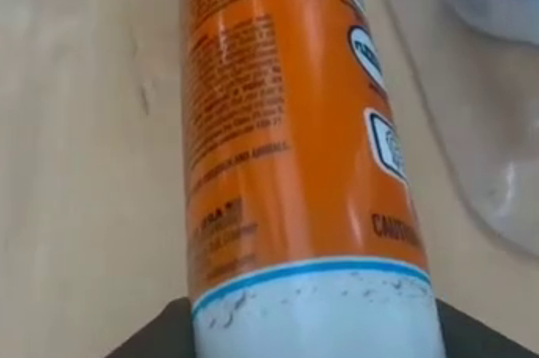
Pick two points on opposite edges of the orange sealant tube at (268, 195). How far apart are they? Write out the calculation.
Physical size ≈ 4.0 cm
Edges: (187, 202), (406, 184)
Size in the image = √((406 − 187)² + (202 − 184)²) = 220 px
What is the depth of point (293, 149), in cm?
8.5
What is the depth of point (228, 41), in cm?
9.9
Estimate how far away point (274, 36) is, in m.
0.095
